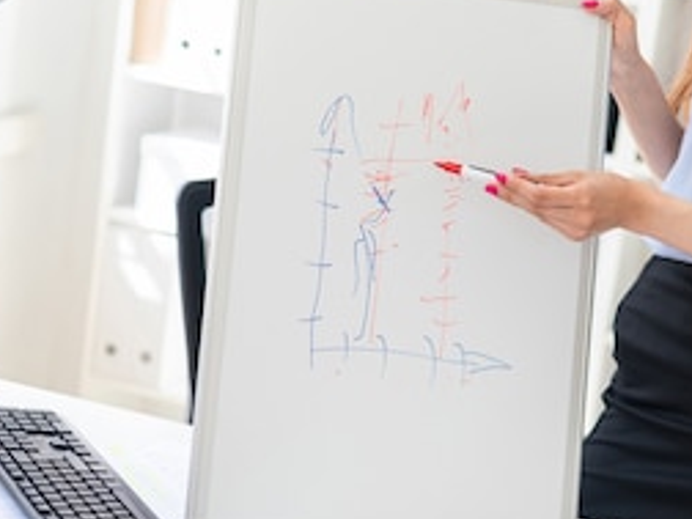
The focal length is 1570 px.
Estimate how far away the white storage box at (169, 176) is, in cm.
353.3
